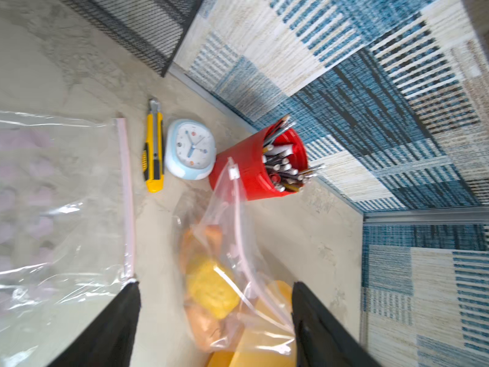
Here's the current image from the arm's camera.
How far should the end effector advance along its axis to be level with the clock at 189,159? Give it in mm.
281 mm
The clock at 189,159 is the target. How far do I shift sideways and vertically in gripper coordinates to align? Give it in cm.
4.7 cm left, 5.1 cm down
